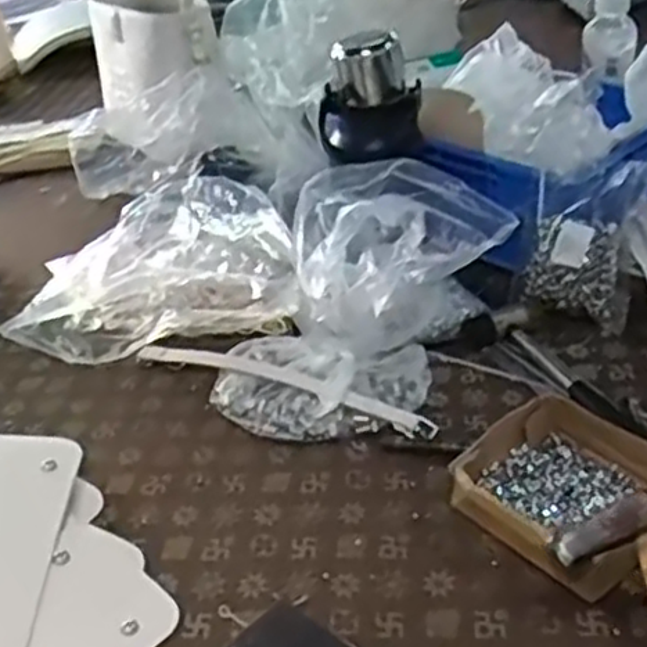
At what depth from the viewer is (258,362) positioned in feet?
2.592

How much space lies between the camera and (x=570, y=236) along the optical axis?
31.49 inches

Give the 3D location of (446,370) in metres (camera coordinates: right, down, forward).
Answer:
(0.111, 0.043, 0.792)

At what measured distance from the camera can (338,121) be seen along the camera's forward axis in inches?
34.05

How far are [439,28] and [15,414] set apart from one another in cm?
70.2

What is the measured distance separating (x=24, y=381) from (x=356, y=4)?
23.76 inches

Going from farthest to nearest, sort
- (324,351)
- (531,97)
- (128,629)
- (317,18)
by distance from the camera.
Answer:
(317,18), (531,97), (324,351), (128,629)

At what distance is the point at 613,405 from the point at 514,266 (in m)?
0.220

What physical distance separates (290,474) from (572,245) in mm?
333

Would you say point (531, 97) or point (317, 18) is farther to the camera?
point (317, 18)

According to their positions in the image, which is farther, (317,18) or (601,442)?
(317,18)

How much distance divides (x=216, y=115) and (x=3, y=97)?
639 millimetres

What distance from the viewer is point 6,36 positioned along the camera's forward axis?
163.0 cm

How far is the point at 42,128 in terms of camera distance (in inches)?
55.02

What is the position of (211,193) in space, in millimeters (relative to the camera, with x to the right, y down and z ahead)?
(-118, -137, 933)

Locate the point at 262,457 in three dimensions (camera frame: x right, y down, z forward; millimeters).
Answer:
(-50, 111, 727)

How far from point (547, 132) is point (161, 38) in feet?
1.922

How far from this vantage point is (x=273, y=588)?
2.024ft

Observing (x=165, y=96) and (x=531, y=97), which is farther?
(x=165, y=96)

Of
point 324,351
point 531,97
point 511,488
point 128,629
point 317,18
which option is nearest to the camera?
point 128,629

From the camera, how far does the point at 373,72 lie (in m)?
0.833

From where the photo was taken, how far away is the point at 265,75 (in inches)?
42.99

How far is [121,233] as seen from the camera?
3.018ft
